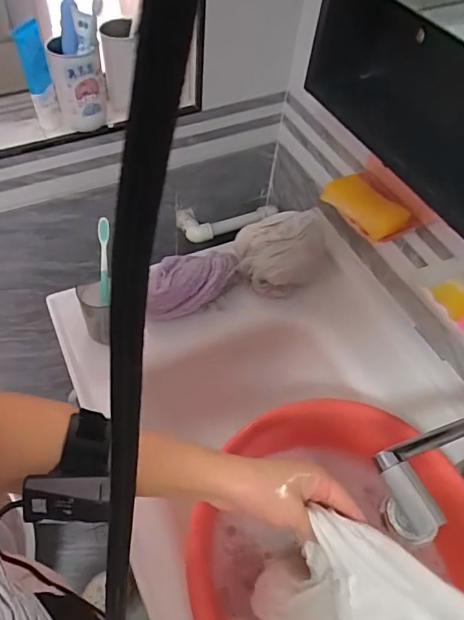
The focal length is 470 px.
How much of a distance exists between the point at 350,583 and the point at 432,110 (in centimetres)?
54.3

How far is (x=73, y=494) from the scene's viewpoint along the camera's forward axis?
326 mm

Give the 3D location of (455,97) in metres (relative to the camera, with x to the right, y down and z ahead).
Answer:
(0.266, -0.254, 0.611)

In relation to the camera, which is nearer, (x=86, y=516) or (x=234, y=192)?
(x=86, y=516)

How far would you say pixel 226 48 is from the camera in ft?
2.564

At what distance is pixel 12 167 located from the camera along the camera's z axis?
78.6cm

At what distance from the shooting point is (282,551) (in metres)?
0.601

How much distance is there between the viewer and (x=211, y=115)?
92.6 cm

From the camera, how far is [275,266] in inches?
30.07

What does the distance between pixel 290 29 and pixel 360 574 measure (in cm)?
79.7

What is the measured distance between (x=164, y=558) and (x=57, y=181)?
65.6 cm

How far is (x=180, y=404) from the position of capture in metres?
0.745

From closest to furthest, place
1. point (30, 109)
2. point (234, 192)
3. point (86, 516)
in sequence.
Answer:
point (86, 516) < point (30, 109) < point (234, 192)

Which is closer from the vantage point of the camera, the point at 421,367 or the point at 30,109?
the point at 421,367

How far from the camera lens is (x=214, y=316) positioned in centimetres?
76.5

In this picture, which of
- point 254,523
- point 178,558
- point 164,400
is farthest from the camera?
point 164,400

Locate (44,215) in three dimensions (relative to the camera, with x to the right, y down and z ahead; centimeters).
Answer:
(-35.8, -17.7, 86.9)

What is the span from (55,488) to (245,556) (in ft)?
1.180

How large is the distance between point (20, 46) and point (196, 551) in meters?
0.832

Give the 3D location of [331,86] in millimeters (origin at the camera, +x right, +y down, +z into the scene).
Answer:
(128, -291, 649)

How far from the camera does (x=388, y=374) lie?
75.6 cm

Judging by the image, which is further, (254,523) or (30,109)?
(30,109)

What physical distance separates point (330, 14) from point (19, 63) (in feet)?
1.763
